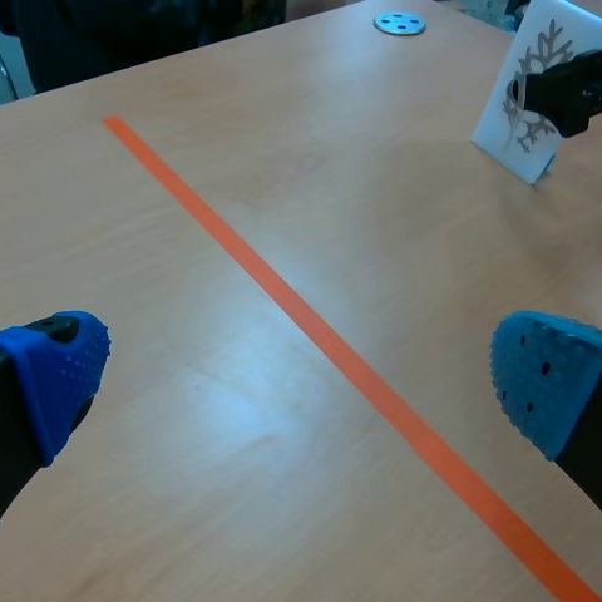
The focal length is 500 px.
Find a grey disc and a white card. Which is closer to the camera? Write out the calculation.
Grey disc: at (399, 23), depth ~ 73.3 cm
White card: at (504, 129), depth ~ 50.5 cm
Comparison: 50.5 < 73.3
Closer: white card
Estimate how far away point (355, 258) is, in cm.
42.1
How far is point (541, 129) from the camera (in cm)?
47.1
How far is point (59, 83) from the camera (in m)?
0.864
